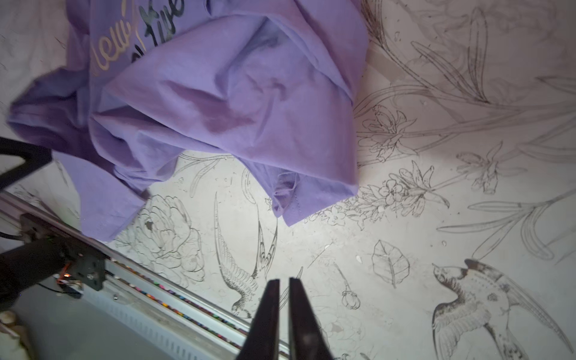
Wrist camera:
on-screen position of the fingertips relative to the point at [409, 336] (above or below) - above
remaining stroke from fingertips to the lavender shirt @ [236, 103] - 13 cm
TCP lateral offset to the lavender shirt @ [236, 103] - 4 cm to the left
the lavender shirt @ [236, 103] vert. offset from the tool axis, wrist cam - 6 cm up
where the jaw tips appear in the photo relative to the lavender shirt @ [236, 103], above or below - below
